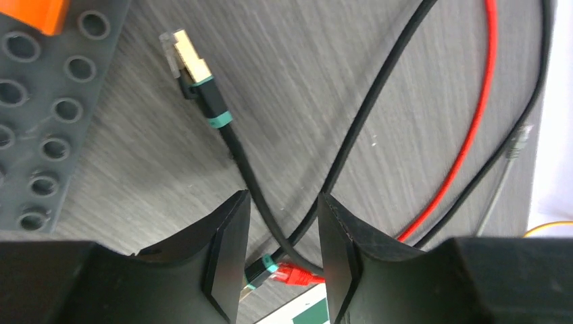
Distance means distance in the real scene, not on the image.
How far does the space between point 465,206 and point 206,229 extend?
1.109ft

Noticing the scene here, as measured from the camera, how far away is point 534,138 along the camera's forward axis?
1.181ft

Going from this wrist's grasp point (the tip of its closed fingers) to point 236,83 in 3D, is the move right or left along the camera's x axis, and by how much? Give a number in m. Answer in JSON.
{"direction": "left", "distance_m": 0.022}

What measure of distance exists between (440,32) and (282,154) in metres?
0.143

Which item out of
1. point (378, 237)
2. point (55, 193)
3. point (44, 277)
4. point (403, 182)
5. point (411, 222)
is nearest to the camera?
point (44, 277)

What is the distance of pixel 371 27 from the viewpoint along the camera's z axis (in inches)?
6.83

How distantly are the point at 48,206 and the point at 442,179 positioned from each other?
0.300m

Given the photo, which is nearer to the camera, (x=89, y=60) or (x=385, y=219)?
(x=89, y=60)

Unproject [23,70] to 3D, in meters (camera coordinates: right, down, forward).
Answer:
(-0.088, -0.031, 0.097)

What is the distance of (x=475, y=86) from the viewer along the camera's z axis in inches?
9.88

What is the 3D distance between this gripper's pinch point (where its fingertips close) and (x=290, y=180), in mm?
40

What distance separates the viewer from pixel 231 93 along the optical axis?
14.7cm

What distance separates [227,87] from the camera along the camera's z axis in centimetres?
14.5

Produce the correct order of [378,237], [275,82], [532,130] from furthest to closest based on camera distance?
[532,130] > [275,82] > [378,237]

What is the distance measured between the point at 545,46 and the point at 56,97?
38.6 centimetres

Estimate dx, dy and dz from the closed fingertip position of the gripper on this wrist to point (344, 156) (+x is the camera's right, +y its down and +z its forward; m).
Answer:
(0.039, -0.022, 0.031)

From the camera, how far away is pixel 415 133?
234 millimetres

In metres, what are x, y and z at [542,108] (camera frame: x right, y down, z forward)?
(0.300, -0.064, 0.338)

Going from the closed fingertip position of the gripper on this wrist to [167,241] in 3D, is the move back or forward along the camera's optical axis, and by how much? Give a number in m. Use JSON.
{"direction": "back", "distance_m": 0.066}

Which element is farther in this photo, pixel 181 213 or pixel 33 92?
pixel 181 213

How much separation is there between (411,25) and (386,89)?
1.64 inches

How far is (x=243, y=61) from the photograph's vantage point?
0.143 metres

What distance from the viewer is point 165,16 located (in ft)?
0.393

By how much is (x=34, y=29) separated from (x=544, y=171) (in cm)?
55.5

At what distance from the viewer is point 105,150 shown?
0.128 meters

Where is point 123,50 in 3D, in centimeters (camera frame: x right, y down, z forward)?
(-6.6, -4.5, 11.7)

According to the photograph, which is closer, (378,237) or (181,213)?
(378,237)
